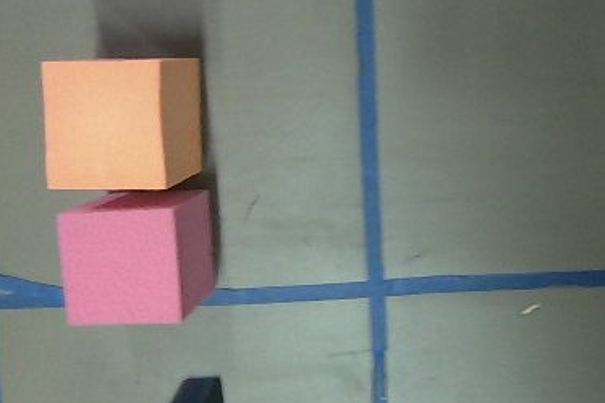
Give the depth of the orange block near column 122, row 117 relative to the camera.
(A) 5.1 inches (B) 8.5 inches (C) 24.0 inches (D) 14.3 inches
D
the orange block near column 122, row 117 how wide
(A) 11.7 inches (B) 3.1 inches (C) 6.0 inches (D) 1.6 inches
B
